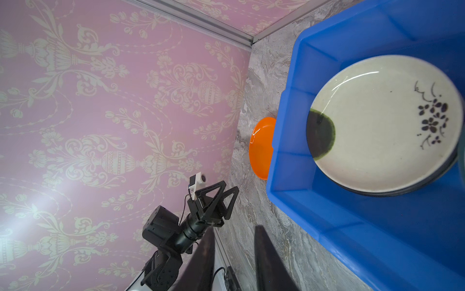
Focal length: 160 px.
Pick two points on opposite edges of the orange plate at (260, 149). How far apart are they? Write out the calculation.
Physical size ~ 14.6 cm
Edge pixels: (258, 176), (264, 118)
Size in pixels = sqrt((264 - 258)**2 + (176 - 118)**2) = 58 px
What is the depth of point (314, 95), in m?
0.270
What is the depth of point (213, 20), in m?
0.548
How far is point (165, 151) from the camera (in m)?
0.610
